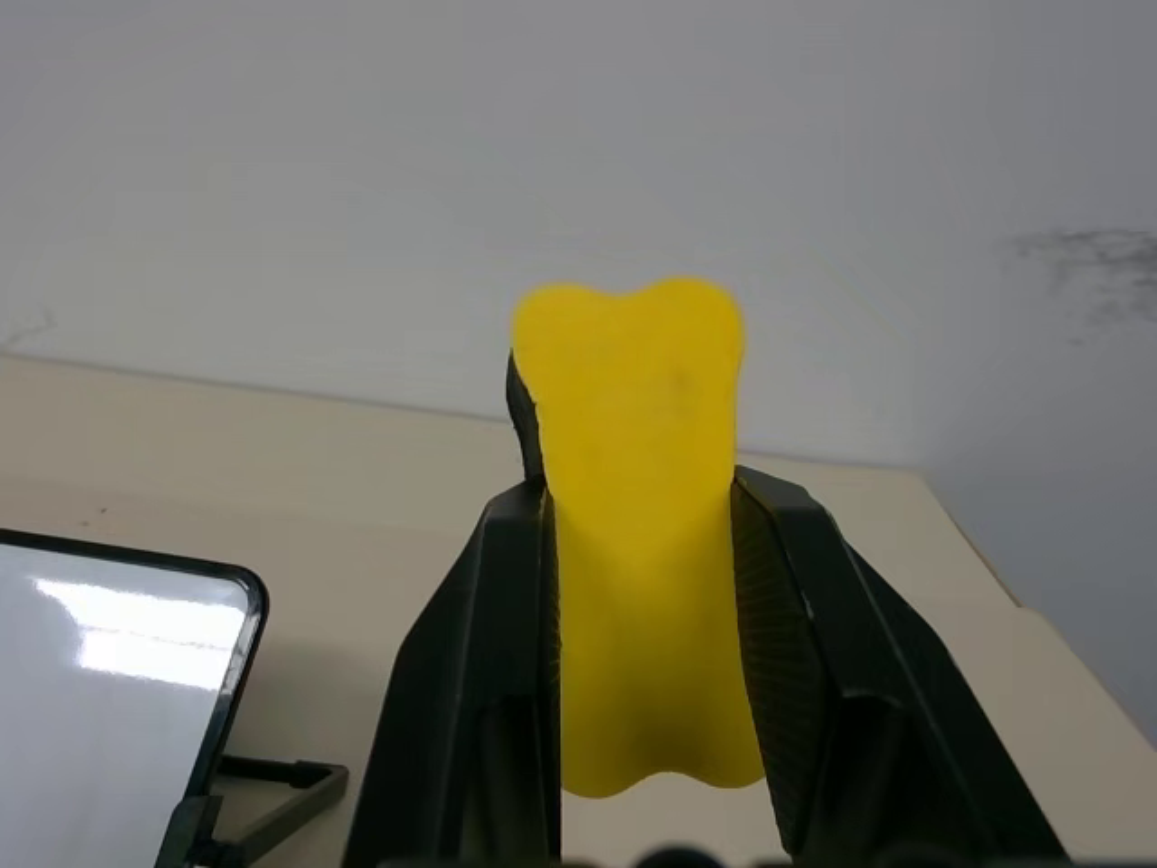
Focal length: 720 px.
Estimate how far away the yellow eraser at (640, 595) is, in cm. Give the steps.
Actual span: about 6.4 cm
Endpoints: (625, 294), (650, 774)
Apparent span = sqrt((650 - 625)^2 + (774 - 294)^2) = 481 px
Depth = focal length * actual span / apparent span = 720 * 6.4 / 481 = 9.6 cm
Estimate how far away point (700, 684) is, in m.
0.093
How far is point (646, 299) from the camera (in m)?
0.097
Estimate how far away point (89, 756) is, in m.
0.215
